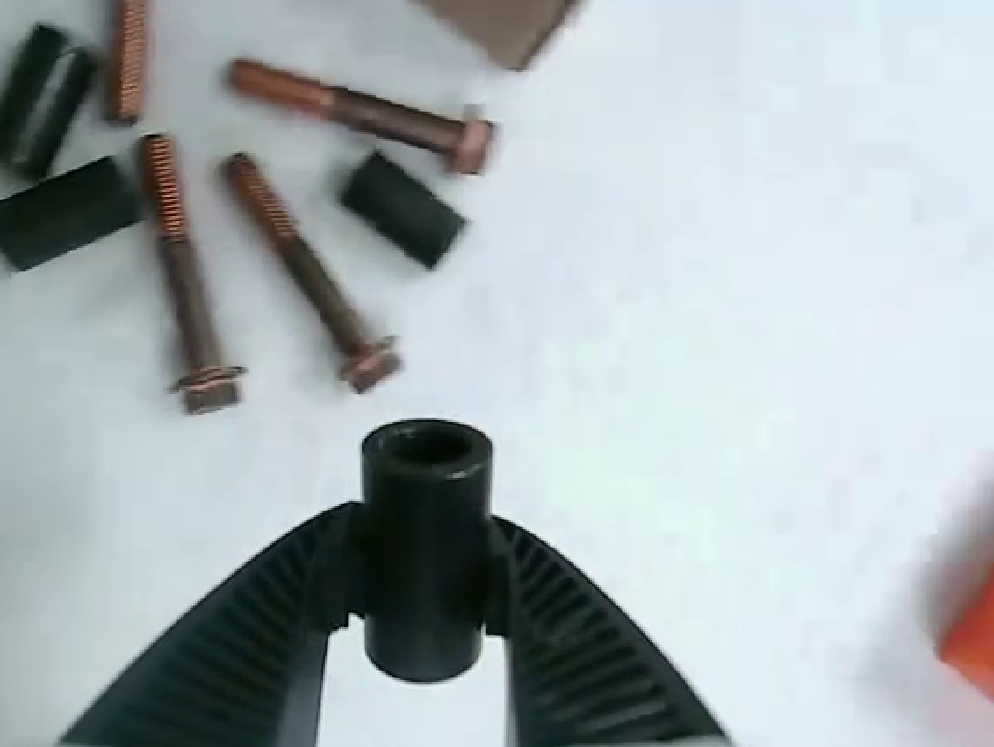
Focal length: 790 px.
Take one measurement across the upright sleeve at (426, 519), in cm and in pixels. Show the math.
True size ≈ 4.5 cm
Edges: (413, 683), (434, 420)
Size in the image = √((434 - 413)² + (683 - 420)²) = 264 px
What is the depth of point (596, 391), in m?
0.24
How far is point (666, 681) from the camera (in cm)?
9.5
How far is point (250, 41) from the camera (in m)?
0.22
